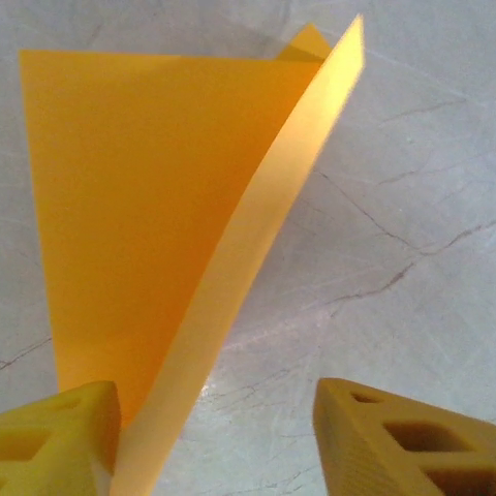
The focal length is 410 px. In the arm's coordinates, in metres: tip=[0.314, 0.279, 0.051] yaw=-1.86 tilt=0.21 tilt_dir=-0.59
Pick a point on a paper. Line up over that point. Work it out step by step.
Paper: at (174, 160)
Spot straight below the gripper: (208, 336)
Gap right in the image ≈ -0.009 m
Gap up in the image ≈ 0.054 m
Image right, in the arm's axes = (cos(yaw), sin(yaw)) = (cos(-1.86), sin(-1.86)) = (-0.285, -0.958)
Image up, in the arm's axes = (-sin(yaw), cos(yaw)) = (0.958, -0.285)
Move = gap right · image right + gap up · image up = -0.009 · (-0.285, -0.958) + 0.054 · (0.958, -0.285) = (0.054, -0.007) m
New position = tip + move = (0.314, 0.279) + (0.054, -0.007) = (0.368, 0.272) m
Distance to move = √(0.054² + (-0.007)²) = 0.054 m
Already lined up (within 0.02 m)? 0.054 ≥ 0.02, so no
